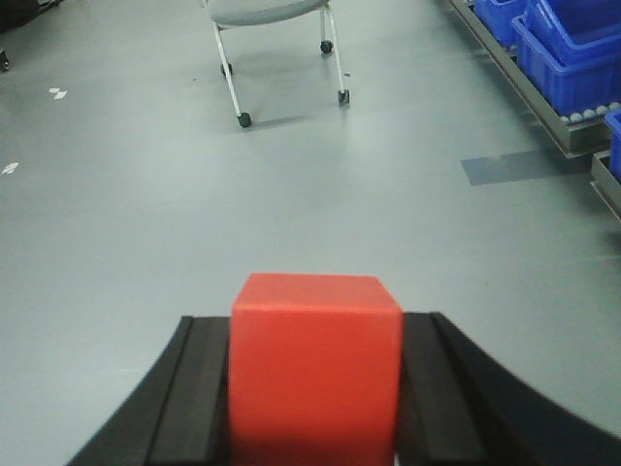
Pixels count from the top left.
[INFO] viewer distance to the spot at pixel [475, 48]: 210.3cm.
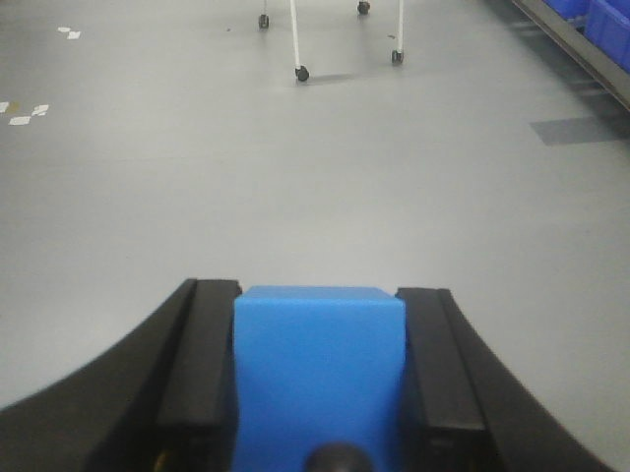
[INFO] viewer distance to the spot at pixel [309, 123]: 176.9cm.
